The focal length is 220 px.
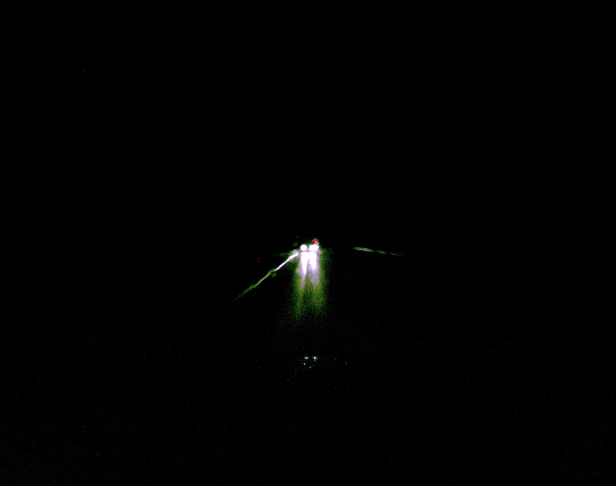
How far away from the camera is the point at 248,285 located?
801 centimetres

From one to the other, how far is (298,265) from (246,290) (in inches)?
357

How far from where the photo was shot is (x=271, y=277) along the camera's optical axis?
1151cm

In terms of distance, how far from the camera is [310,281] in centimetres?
963

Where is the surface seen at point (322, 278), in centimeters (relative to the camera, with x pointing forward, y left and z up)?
(1020, -63, -156)

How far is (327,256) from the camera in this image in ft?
78.6

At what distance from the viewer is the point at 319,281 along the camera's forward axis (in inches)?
372

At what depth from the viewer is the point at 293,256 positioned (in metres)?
26.7

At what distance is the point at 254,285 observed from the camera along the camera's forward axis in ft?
27.6

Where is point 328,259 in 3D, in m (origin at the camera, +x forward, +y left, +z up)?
(20.74, -1.80, -1.31)

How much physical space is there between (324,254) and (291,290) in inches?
819

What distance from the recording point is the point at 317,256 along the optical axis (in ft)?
83.4

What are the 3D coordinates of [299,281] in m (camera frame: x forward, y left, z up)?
(9.50, 0.42, -1.59)

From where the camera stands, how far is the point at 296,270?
13.8 metres
